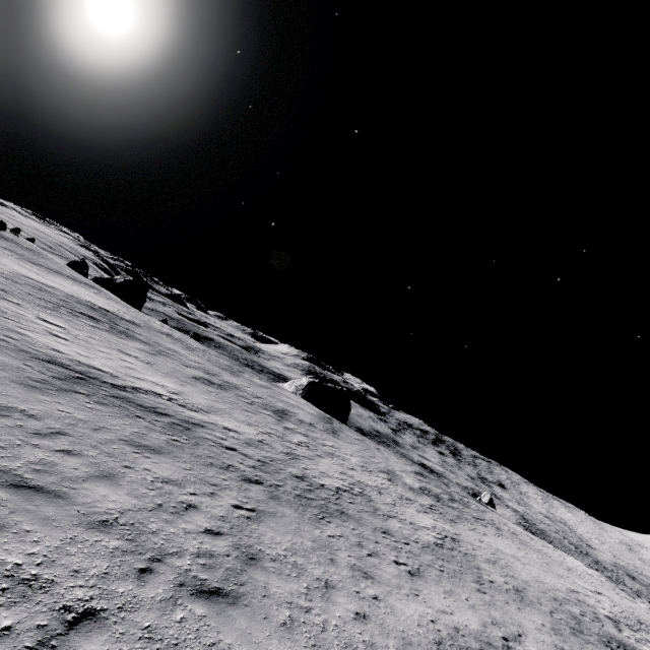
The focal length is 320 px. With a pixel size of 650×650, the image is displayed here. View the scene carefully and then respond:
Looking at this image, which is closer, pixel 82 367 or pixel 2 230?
pixel 82 367

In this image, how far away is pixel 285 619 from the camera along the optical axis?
6.54m

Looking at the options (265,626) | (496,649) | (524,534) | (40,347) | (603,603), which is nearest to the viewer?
(265,626)

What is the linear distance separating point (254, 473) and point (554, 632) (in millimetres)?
13792

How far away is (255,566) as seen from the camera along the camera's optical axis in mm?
7648

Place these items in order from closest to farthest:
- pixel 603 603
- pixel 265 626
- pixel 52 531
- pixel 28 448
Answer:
pixel 52 531, pixel 265 626, pixel 28 448, pixel 603 603

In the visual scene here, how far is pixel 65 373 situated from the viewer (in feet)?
43.8

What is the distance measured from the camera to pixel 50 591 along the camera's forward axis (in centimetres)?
470

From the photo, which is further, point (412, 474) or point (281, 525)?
point (412, 474)

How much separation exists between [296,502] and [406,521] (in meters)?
8.70

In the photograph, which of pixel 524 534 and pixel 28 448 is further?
pixel 524 534

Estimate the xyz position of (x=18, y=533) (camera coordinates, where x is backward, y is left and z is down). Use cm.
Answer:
(-532, 501, 342)

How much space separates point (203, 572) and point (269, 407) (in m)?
25.6

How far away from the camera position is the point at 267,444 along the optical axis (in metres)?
18.8

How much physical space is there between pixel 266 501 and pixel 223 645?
6178mm

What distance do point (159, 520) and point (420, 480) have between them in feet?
107

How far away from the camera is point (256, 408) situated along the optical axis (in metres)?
28.1

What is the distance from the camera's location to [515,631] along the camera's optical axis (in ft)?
37.8

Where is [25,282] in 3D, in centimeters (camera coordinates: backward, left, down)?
(-2834, 2609, -368)

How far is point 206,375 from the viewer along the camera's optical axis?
31.2 meters

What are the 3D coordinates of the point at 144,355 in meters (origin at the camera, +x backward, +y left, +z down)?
(-25.30, 14.03, 2.41)

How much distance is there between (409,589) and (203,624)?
25.5ft

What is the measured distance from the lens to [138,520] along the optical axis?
23.3ft
